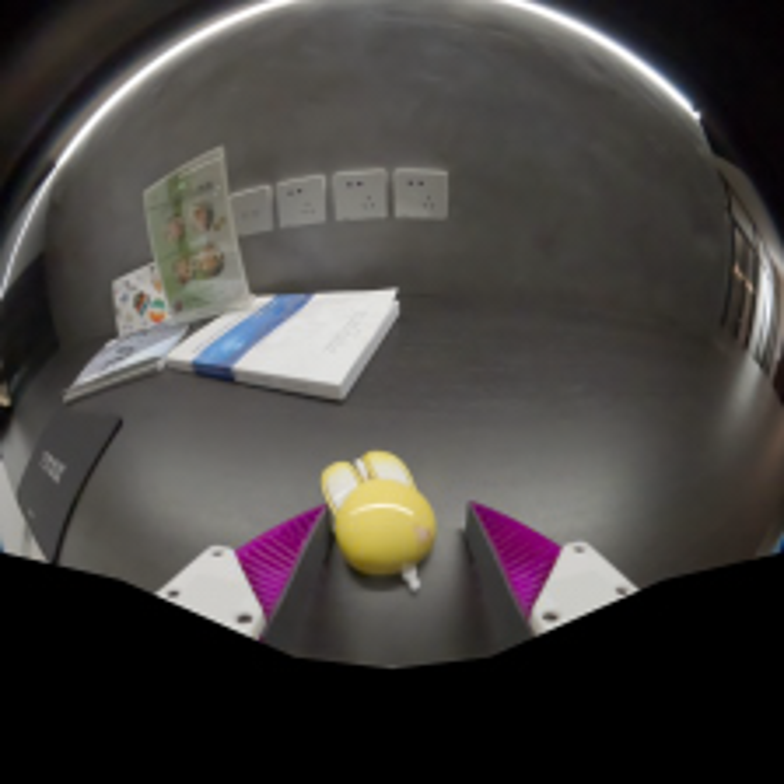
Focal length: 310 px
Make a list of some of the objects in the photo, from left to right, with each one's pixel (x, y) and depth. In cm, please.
1. thin booklet: [190, 229], 38.9 cm
2. white wall socket: [253, 211], 44.5 cm
3. white wall socket: [302, 201], 43.8 cm
4. white book: [306, 344], 35.2 cm
5. white wall socket: [362, 194], 43.3 cm
6. yellow computer mouse: [383, 519], 14.9 cm
7. white wall socket: [421, 194], 43.1 cm

